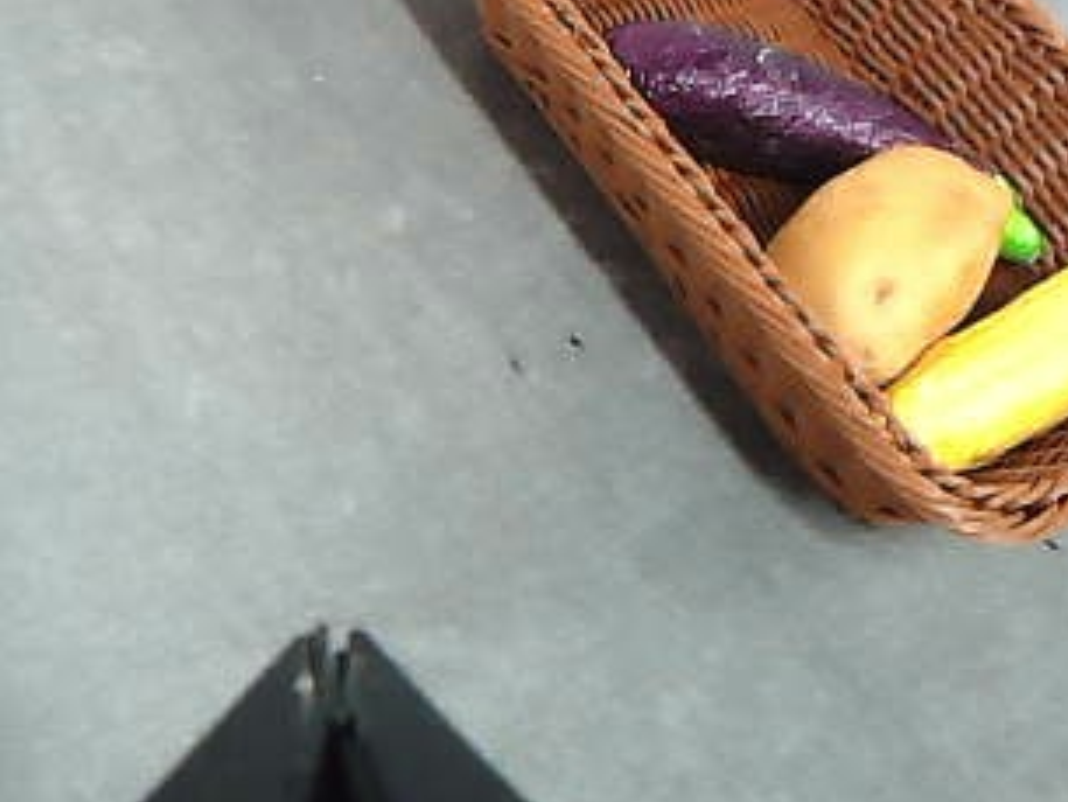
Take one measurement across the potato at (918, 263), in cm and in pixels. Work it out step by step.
Actual size: about 5.7 cm
Endpoints: (839, 175), (963, 313)
Apparent size = sqrt((963 - 839)^2 + (313 - 175)^2) = 186 px
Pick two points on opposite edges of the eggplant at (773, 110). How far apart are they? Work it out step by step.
Actual size: about 4.2 cm
Endpoints: (749, 173), (795, 55)
Apparent size = sqrt((795 - 749)^2 + (173 - 55)^2) = 127 px
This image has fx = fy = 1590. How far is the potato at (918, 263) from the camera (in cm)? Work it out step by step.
Depth = focal length * actual size / apparent size = 1590 * 5.7 / 186 = 48.7 cm
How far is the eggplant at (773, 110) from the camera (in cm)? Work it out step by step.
Depth = focal length * actual size / apparent size = 1590 * 4.2 / 127 = 52.6 cm
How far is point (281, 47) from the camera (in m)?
0.538
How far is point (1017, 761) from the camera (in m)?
0.457
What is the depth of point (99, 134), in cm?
49.6
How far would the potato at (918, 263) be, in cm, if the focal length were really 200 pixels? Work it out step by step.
Depth = focal length * actual size / apparent size = 200 * 5.7 / 186 = 6.1 cm
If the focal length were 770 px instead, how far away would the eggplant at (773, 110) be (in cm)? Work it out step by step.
Depth = focal length * actual size / apparent size = 770 * 4.2 / 127 = 25.5 cm
